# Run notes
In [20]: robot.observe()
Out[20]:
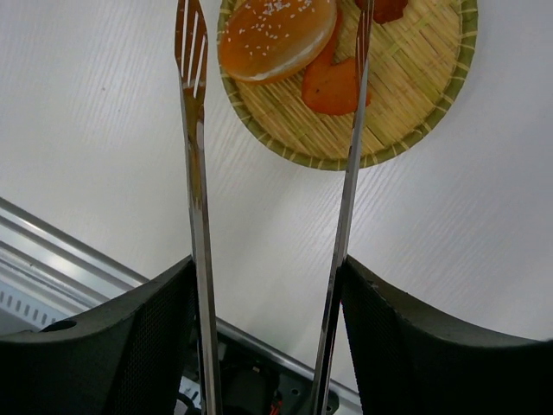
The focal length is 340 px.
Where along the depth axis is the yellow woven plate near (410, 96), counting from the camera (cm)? 24.7
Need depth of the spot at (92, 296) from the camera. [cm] 36.9
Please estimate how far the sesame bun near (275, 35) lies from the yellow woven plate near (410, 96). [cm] 11.0
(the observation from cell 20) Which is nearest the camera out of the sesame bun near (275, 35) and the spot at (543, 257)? sesame bun near (275, 35)
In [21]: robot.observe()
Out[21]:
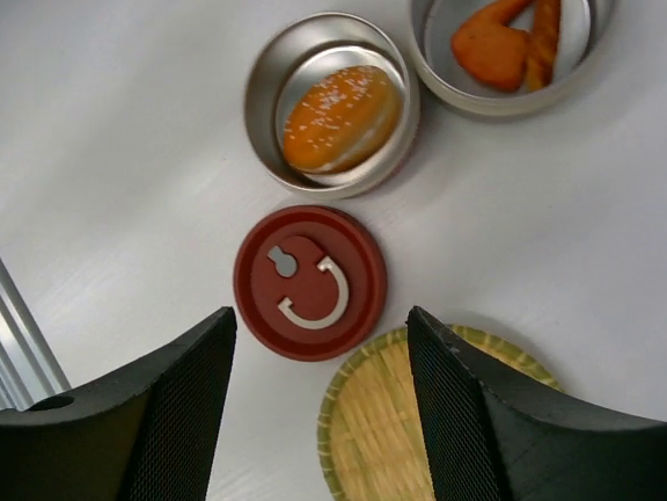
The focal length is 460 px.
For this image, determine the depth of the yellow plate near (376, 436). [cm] 32.7
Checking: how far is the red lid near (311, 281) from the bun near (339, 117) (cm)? 11.7
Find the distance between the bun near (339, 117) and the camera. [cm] 27.4
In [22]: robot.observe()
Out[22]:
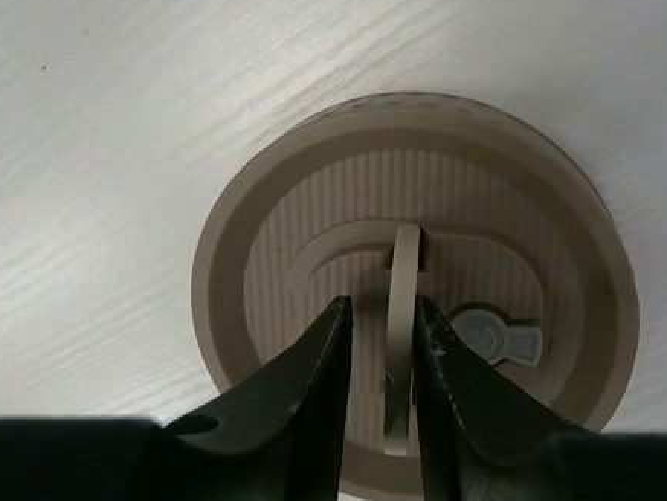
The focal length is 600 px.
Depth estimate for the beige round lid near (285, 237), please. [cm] 15.0
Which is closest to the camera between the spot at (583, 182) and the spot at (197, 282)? spot at (583, 182)
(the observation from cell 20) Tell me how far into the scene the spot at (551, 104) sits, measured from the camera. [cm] 24.6
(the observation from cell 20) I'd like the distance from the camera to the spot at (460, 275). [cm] 30.1
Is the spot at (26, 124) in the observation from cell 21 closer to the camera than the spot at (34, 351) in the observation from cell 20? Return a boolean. false
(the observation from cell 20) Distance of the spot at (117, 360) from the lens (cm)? 6.5
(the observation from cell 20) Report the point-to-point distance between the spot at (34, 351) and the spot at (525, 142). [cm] 31.7
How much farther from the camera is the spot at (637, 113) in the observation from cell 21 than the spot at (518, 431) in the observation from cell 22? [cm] 20.4
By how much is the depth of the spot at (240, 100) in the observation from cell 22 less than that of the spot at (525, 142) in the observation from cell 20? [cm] 10.2
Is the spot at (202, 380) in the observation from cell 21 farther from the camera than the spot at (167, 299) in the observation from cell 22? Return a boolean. false
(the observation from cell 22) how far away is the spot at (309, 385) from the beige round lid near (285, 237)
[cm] 6.3
